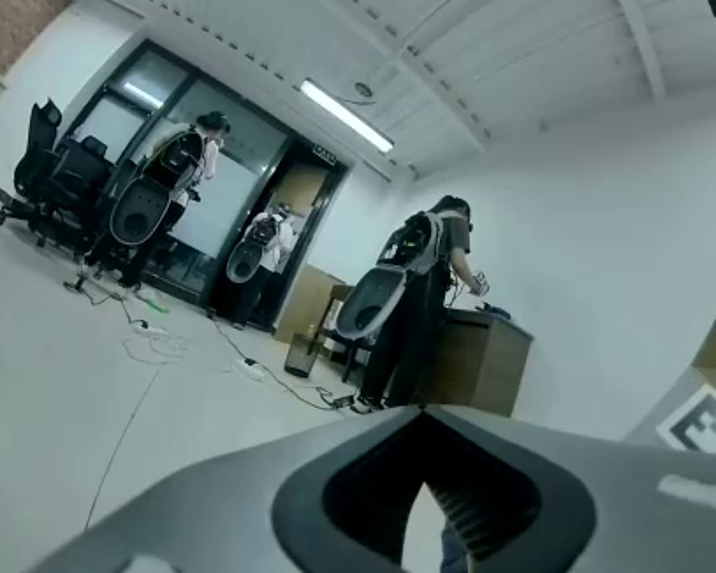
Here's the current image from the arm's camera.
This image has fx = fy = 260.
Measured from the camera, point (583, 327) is 1.14 m away.
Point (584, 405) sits 0.98 m from the camera.
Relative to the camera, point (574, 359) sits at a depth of 1.12 m.
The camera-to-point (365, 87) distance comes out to 2.23 m.
